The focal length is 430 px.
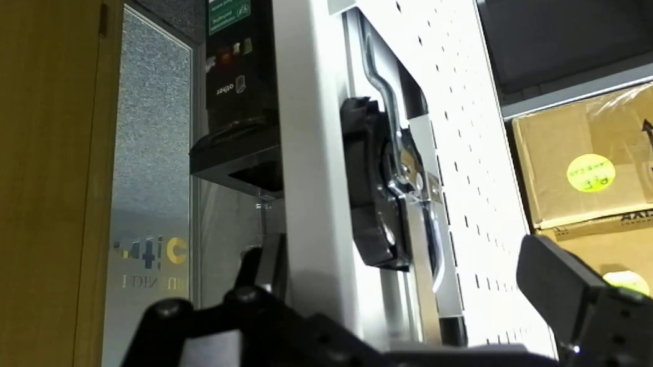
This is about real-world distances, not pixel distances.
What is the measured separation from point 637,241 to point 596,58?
787 mm

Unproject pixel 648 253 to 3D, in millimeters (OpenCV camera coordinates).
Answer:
(495, 108, 664)

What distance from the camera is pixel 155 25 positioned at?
4.832ft

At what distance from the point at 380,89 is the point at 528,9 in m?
1.447

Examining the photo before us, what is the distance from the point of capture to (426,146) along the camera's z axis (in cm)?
24.3

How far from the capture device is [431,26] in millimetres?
321

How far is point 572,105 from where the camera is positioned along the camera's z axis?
72.8cm

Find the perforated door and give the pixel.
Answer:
(460, 128)

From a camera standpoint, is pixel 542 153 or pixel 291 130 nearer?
pixel 291 130

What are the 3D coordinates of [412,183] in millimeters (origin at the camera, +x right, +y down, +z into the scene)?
(35, 0, 174)

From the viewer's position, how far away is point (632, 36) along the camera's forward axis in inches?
47.75

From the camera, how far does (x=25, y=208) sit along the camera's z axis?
33.66 inches

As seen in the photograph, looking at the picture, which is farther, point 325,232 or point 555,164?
point 555,164

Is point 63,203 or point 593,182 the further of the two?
point 63,203

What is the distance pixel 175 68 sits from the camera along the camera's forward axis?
5.080 ft

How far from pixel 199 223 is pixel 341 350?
136.7cm

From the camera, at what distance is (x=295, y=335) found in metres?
0.094

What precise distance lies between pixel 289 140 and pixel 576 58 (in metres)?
1.403
